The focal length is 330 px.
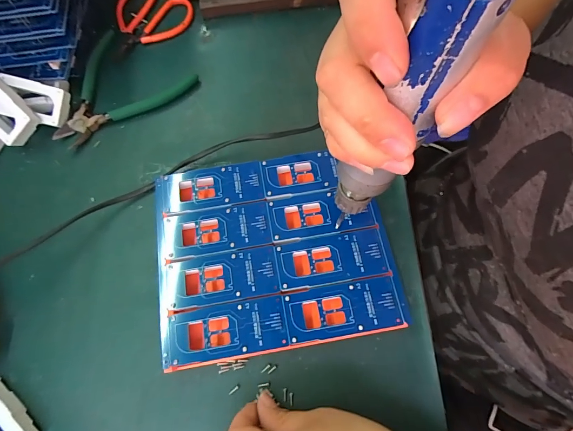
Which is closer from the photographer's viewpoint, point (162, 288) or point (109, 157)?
point (162, 288)

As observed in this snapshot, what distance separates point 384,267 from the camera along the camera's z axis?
0.868 feet

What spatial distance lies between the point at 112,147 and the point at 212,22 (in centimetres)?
19.3

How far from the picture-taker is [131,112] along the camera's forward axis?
1.113ft

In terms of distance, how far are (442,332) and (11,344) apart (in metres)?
0.37

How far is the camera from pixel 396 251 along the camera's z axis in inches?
11.45

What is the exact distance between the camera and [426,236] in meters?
0.32

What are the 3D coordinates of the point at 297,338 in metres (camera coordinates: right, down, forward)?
(0.008, 0.093, 0.246)

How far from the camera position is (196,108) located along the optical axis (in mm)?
350

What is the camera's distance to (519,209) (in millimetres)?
170

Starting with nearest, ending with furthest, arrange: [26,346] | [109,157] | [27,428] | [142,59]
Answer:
[27,428] < [26,346] < [109,157] < [142,59]

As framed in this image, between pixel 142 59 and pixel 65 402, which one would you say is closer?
pixel 65 402

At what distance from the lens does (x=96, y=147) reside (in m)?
0.33

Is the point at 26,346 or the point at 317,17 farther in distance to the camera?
the point at 317,17

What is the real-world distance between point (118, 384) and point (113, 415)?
2.1 centimetres

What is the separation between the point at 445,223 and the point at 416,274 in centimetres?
5.1

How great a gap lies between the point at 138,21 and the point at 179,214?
0.27 m

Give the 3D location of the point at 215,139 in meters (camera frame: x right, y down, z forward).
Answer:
(-0.071, -0.076, 0.326)

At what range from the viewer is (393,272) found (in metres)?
0.26

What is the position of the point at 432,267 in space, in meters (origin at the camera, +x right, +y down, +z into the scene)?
(0.136, 0.048, 0.303)

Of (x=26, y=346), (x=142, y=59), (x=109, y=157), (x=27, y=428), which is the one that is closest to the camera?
(x=27, y=428)

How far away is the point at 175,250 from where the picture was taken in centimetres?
26.9

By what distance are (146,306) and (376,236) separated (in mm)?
204
